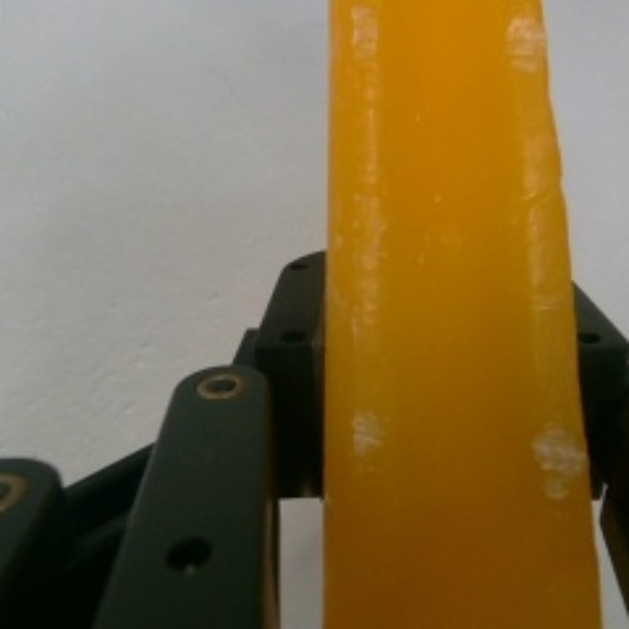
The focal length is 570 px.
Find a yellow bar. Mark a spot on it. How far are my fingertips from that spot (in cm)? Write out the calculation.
Where the fingertips would meet: at (405, 290), depth ≈ 10.8 cm
Yellow bar: at (459, 520), depth ≈ 7.0 cm
Forward = object depth − fingertip depth = 7.0 − 10.8 = -3.8 cm
Right of the fingertips ≈ 0.5 cm
Down from the fingertips ≈ 3.0 cm
Total distance = √(forward² + right² + down²) = √((-3.8)² + 0.5² + 3.0²) = 4.9 cm
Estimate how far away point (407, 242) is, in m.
0.079
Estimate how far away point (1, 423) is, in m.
0.153
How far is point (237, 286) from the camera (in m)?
0.169
